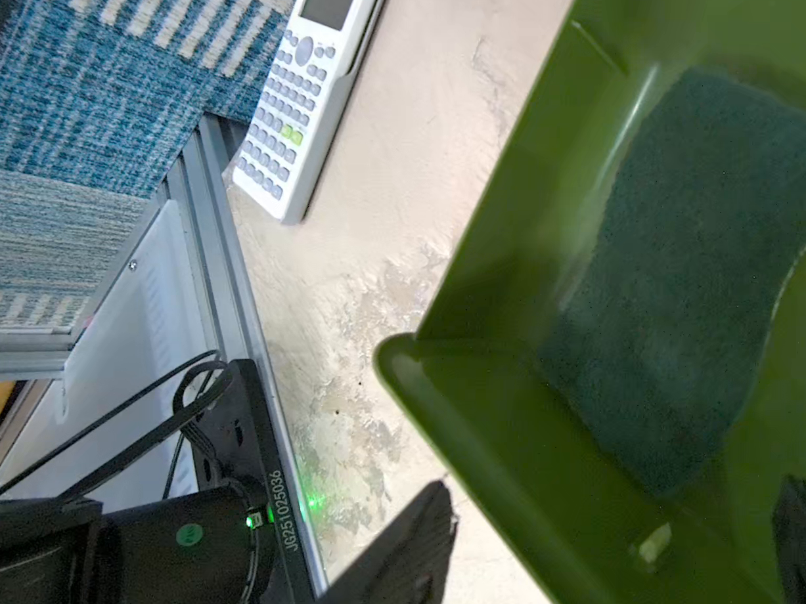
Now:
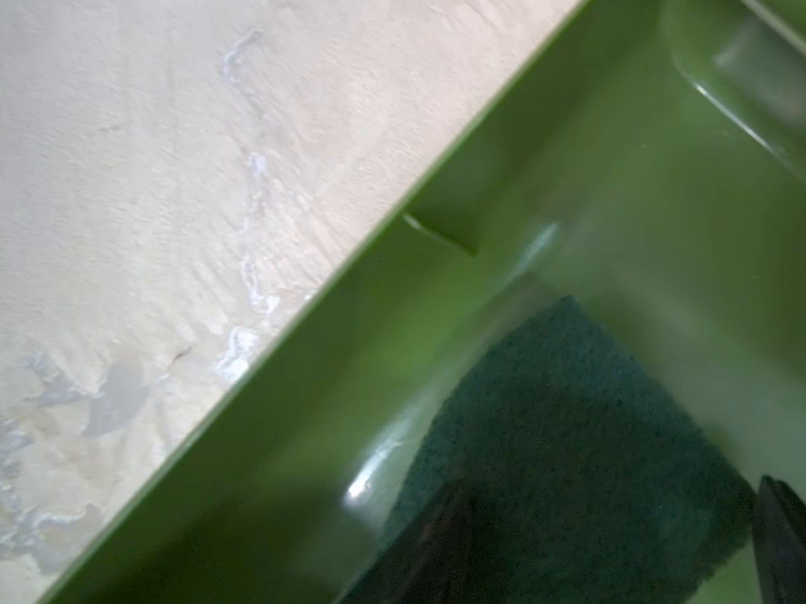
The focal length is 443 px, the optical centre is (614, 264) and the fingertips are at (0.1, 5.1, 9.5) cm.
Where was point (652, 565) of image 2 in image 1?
[776, 211]
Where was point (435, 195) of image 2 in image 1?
[586, 12]
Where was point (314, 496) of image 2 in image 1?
[552, 262]
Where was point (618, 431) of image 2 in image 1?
[735, 130]
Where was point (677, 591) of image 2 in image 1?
[797, 222]
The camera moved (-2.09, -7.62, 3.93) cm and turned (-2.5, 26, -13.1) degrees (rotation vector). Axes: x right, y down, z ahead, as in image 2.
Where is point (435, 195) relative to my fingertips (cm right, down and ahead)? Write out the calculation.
In image 1: (586, 12)
Lens distortion: small, but non-square pixels can throw off triangulation
Depth ≈ 9.0 cm
Right of the camera = (x - centre x) * depth / focal length = (435 - 614) * 9.0 / 443 = -3.6 cm
Down from the camera = (y - centre y) * depth / focal length = (195 - 264) * 9.0 / 443 = -1.4 cm
Offset = (right, down, depth) - fingertips = (-3.6, -1.4, 9.0) - (0.1, 5.1, 9.5) = (-3.7, -6.5, -0.5) cm
Would the fingertips close on that exact spot? no
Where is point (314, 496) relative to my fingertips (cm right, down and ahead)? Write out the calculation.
In image 1: (552, 262)
Lens distortion: small
Without the rotation = (552, 262) rotated by (2.5, -26, 13.1) degrees = (322, 197)
Parallax in y = 197 - 496 = -299 px
Pixels from centre = 197 - 264 = -67 px
Depth = (focal length * move down - pixels from centre * move ahead) / parallax = (443 * (-7.62) - (-67) * 3.93) / (-299) = (-3375.66 - (-263.31)) / (-299) = -3112.35 / (-299) = 10.4 cm
Right of the camera ≈ -7.1 cm
Down from the camera ≈ 5.1 cm
Offset = (right, down, depth) - fingertips = (-7.1, 5.1, 10.4) - (0.1, 5.1, 9.5) = (-7.2, 0.0, 0.9) cm
Would the fingertips close on that exact spot? no
